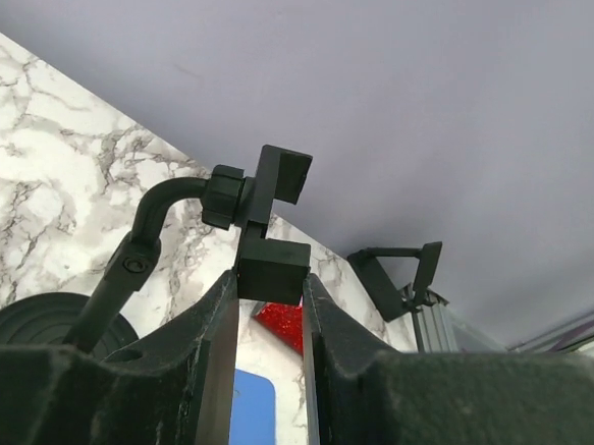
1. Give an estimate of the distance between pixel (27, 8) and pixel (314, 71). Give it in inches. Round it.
About 13 in, straight-line.
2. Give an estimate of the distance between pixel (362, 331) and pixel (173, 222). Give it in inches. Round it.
About 14 in, straight-line.
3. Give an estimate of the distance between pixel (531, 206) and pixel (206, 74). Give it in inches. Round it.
About 19 in, straight-line.
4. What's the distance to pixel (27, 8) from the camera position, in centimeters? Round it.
Somewhere near 44 cm.
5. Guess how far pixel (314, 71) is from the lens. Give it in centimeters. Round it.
It's roughly 48 cm from the lens.
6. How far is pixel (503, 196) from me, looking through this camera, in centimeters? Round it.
I'd say 58 cm.
